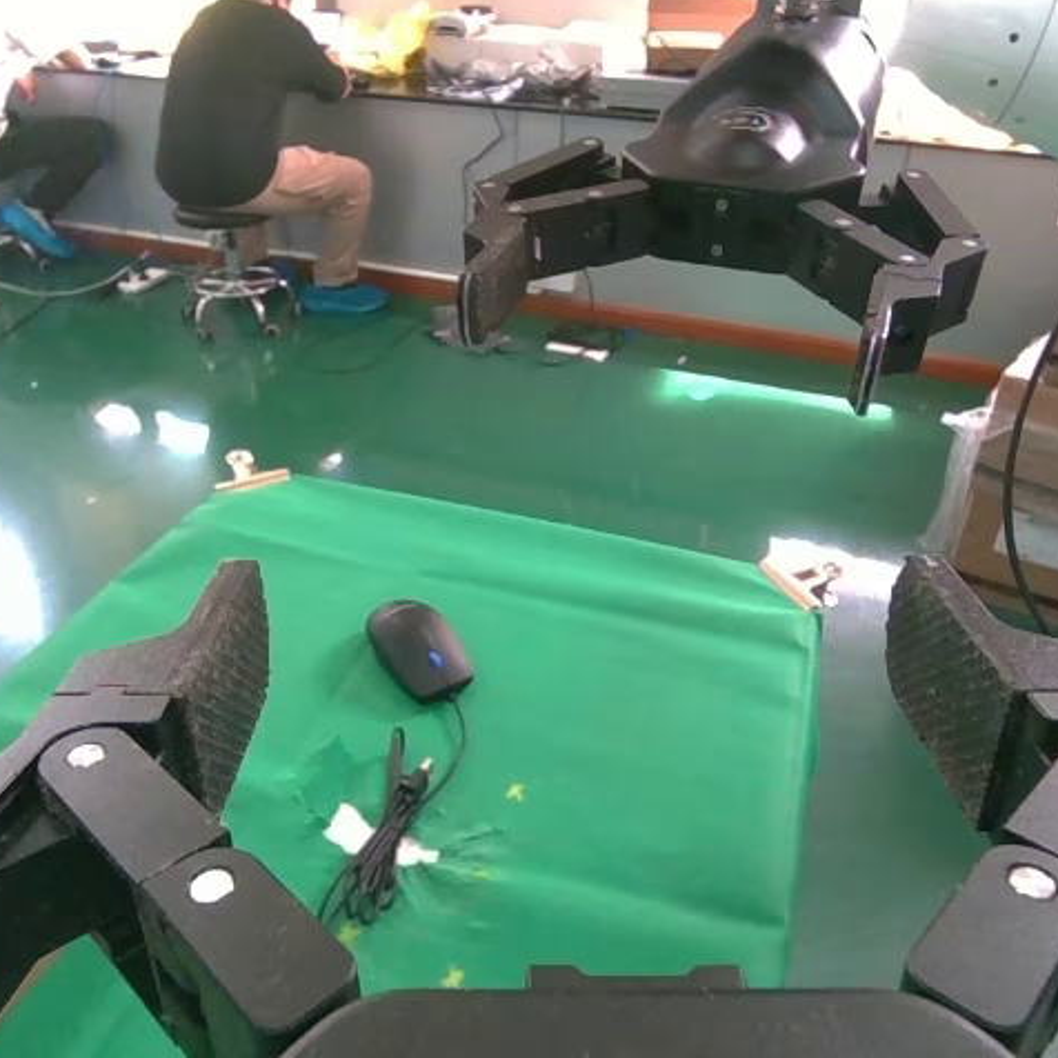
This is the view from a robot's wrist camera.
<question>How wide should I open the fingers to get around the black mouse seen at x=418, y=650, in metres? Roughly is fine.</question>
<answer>That'd be about 0.06 m.</answer>
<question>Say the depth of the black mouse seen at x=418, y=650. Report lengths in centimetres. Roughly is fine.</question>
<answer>It's roughly 73 cm from the lens.</answer>
